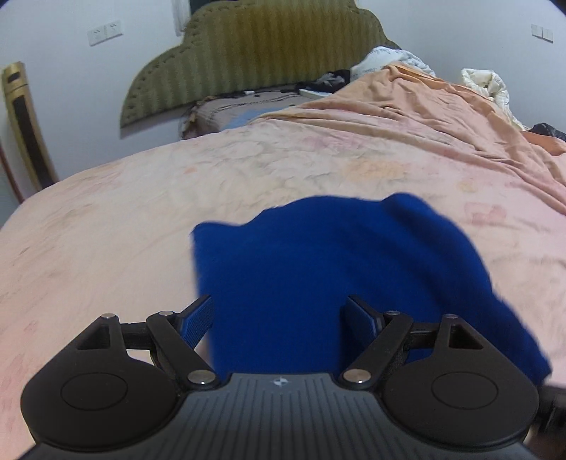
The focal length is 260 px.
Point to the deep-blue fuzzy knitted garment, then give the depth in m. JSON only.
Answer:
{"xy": [336, 268], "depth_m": 0.198}

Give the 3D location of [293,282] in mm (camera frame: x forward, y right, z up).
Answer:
(187, 10, -35)

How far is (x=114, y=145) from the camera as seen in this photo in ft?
3.680

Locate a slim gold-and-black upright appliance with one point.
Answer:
[25, 124]

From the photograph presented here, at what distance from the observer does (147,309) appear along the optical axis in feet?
0.682

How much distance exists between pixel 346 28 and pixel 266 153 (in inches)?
60.37

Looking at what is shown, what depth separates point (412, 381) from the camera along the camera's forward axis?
53mm

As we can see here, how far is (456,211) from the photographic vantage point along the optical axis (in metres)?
0.275

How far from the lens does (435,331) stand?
80 mm

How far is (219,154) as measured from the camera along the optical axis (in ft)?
1.544

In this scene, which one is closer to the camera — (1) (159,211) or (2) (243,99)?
(1) (159,211)

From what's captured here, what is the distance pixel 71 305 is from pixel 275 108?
0.898m

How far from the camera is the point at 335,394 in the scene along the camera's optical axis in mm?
54

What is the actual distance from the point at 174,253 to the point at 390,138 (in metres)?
0.429

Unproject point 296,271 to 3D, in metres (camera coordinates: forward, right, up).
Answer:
(0.195, 0.013, -0.028)

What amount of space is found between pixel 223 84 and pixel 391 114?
3.363 ft

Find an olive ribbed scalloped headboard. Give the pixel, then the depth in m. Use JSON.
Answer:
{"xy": [255, 46], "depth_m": 1.151}

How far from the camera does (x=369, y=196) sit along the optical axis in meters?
0.313

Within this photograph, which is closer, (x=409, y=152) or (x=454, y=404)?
(x=454, y=404)
